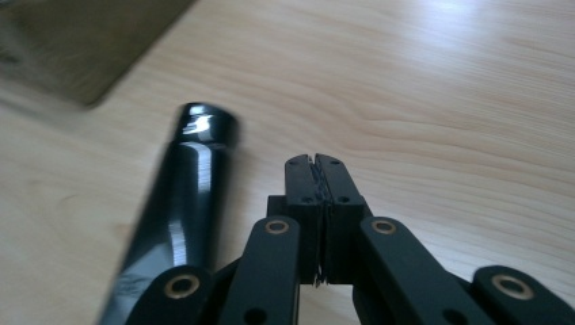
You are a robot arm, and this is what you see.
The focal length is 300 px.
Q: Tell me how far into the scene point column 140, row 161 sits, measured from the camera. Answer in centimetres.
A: Roughly 18.5cm
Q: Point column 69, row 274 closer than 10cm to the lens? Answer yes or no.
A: No
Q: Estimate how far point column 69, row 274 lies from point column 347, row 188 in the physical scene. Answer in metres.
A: Roughly 0.158m
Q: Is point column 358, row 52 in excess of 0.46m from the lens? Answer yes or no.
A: No
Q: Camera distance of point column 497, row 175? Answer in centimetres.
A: Roughly 16.3cm
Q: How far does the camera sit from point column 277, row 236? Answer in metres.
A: Roughly 0.067m
